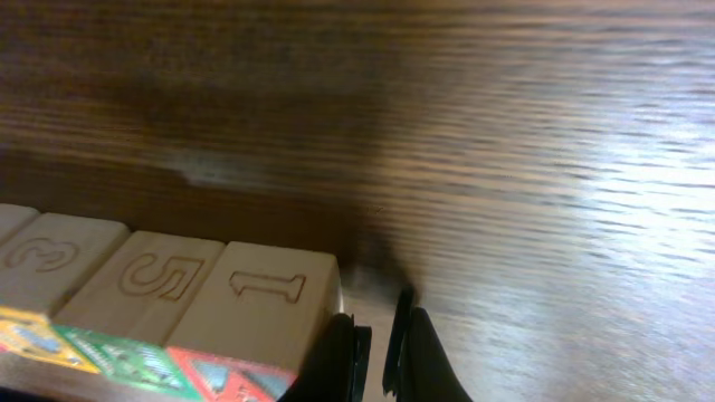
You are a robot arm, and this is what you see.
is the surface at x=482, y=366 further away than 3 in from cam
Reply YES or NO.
YES
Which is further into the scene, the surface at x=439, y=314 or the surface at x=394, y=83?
the surface at x=439, y=314
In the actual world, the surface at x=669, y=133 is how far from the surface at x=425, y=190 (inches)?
about 1.6 in
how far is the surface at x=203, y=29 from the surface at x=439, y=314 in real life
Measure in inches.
about 3.4 in
